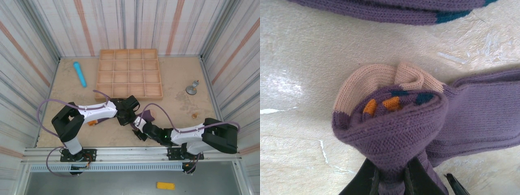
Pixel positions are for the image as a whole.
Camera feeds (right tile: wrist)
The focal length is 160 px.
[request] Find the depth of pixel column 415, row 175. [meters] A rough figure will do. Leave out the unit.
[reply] 0.06
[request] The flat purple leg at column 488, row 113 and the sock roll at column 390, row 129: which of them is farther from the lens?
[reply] flat purple leg
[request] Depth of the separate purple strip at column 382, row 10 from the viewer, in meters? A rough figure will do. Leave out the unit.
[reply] 0.07
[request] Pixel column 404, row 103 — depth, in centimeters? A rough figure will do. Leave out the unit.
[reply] 9
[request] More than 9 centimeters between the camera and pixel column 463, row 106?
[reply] yep
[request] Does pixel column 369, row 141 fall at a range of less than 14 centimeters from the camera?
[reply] yep
